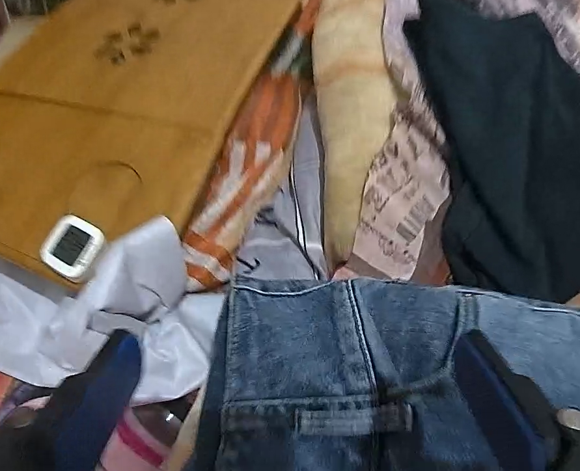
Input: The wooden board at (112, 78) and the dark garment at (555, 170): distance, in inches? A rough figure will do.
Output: 17 inches
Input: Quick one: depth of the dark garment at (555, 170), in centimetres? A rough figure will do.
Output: 28 centimetres
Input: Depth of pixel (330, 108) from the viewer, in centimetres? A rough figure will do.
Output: 33 centimetres
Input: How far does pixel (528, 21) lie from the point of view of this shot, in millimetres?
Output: 346 millimetres
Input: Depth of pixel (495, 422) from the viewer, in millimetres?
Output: 78 millimetres
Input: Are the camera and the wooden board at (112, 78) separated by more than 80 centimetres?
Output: No
